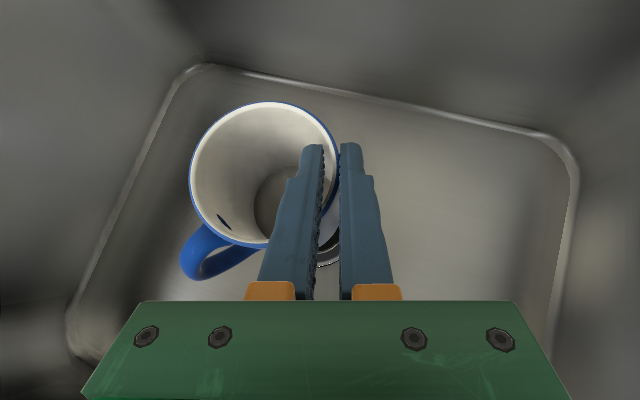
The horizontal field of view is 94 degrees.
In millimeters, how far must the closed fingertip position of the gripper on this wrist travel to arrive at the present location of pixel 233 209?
78

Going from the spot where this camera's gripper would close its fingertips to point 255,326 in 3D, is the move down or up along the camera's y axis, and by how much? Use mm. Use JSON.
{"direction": "down", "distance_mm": 49}

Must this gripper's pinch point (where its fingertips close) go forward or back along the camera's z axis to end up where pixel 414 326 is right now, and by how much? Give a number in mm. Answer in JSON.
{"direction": "back", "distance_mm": 109}

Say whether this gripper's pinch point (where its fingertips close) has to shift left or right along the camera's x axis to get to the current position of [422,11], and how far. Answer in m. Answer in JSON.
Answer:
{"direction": "right", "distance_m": 0.064}

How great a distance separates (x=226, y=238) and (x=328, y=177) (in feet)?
0.354

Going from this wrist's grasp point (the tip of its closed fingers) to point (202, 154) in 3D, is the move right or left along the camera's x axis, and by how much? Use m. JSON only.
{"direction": "left", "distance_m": 0.070}

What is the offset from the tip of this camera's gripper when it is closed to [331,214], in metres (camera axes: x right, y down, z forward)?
(-0.001, 0.032, -0.003)

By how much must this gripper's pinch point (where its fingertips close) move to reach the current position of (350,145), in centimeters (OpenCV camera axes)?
(0.9, -0.5, -1.1)

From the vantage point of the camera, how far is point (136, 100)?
1.052 feet

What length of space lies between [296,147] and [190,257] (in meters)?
0.100

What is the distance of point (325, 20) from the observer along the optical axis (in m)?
0.242

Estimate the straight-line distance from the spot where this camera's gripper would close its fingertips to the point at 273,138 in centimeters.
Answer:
5.2

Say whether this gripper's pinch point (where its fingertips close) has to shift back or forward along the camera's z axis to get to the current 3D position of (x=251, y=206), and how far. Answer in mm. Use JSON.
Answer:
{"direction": "forward", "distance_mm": 70}

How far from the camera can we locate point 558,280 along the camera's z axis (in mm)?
249

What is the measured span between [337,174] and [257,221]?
0.113 meters

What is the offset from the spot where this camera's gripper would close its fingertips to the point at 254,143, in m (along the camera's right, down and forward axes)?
(-0.050, -0.013, 0.029)

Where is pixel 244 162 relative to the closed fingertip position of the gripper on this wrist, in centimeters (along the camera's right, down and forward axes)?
(-5.9, -0.2, 3.8)

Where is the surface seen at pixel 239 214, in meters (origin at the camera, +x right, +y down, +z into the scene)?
(-0.056, 0.010, 0.206)

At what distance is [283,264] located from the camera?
0.087 meters

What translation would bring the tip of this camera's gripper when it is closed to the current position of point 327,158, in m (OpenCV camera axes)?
(-0.002, -0.002, 0.018)
